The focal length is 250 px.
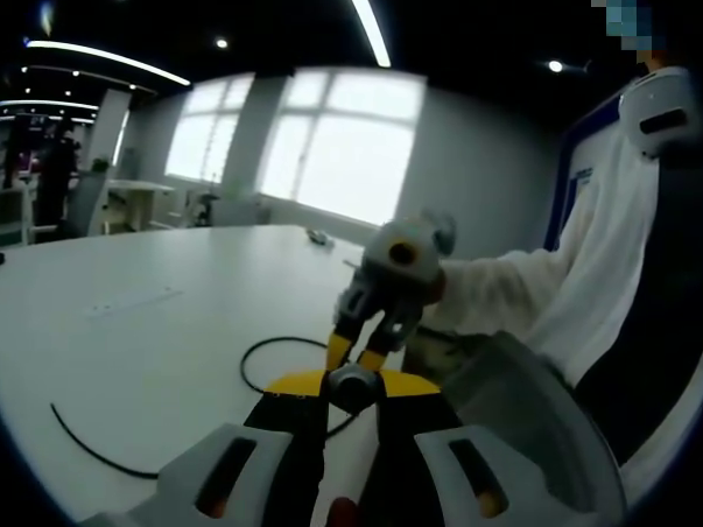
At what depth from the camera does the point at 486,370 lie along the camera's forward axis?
255mm

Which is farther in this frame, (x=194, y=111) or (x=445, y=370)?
(x=194, y=111)

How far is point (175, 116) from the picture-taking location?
2.916 metres

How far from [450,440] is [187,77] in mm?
4998

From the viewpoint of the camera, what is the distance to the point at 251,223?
5.509ft

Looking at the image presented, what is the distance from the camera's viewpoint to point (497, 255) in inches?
83.43

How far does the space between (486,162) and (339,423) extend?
2472mm

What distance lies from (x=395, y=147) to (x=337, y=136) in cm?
64.0

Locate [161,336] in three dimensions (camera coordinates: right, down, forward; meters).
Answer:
(-0.365, 0.142, 0.357)

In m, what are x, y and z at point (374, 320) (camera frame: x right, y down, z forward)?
(0.071, 0.172, 0.736)

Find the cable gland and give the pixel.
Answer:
[353, 386]

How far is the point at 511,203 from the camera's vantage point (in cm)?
199.6

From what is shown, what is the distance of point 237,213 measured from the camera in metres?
1.537

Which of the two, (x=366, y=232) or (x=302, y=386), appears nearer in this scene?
(x=302, y=386)

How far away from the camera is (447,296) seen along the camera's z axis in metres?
0.320

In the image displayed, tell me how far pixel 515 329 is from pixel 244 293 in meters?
0.660

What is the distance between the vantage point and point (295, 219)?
2.650 m

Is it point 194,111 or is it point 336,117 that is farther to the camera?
point 194,111
